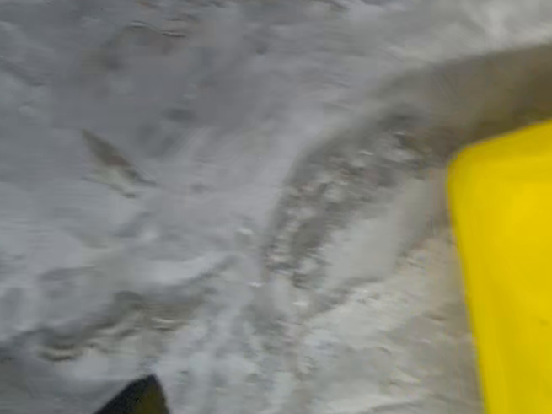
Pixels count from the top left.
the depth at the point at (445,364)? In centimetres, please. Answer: 29.3 cm
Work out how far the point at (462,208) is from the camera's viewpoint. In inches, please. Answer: 8.9 in
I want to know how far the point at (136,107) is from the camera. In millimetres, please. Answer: 358 mm
